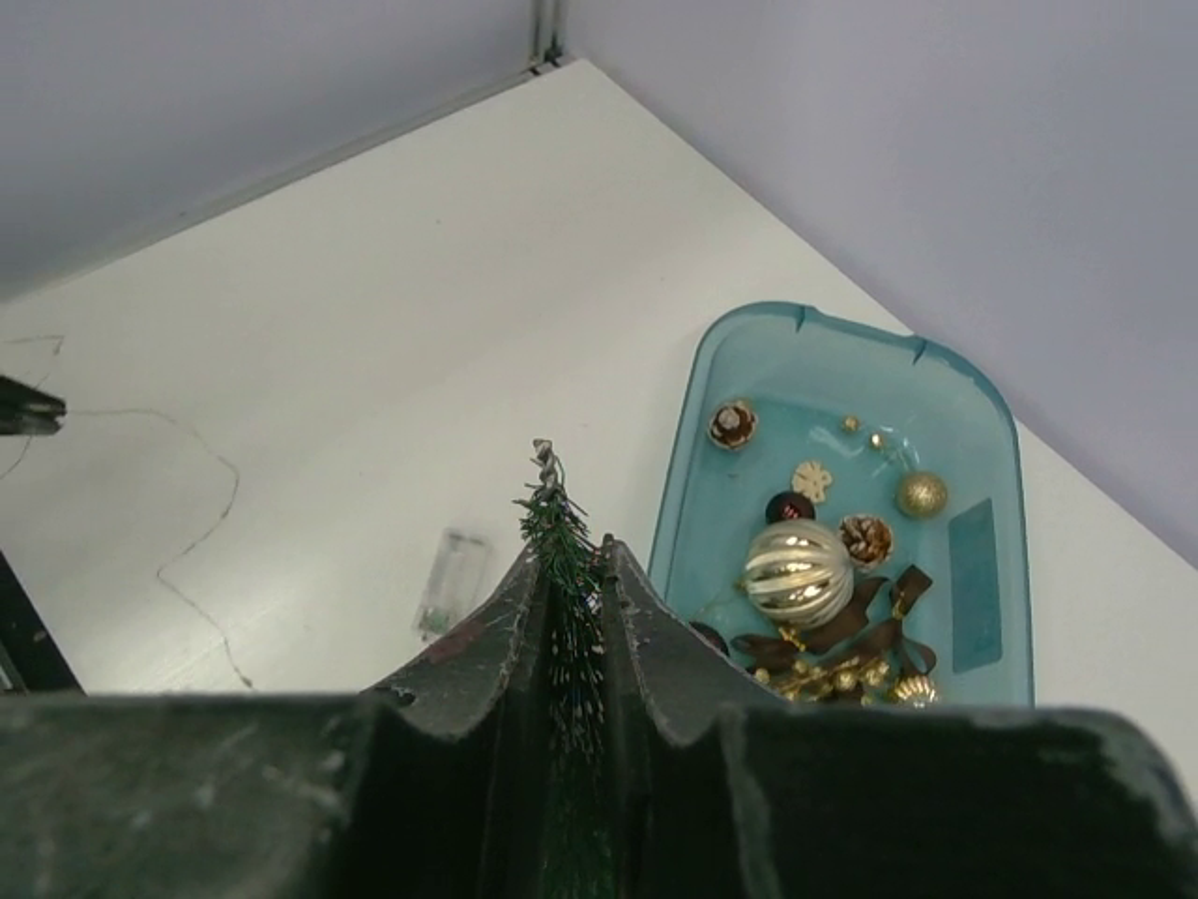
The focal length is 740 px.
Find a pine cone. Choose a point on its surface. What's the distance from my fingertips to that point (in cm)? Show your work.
Where the fingertips would meet: at (580, 555), depth ≈ 14.9 cm
Pine cone: at (867, 534), depth ≈ 54.4 cm
Ahead = object depth − fingertip depth = 54.4 − 14.9 = 39.5 cm
Right of the fingertips ≈ 20.3 cm
Down from the fingertips ≈ 3.9 cm
Distance = √(ahead² + right² + down²) = √(39.5² + 20.3² + 3.9²) = 44.6 cm
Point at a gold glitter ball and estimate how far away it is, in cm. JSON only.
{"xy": [921, 497], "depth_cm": 57.5}
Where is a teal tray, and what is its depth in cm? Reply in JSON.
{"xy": [809, 369], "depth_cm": 61.1}
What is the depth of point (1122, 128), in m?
0.491
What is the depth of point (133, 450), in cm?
53.7
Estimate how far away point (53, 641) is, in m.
0.472
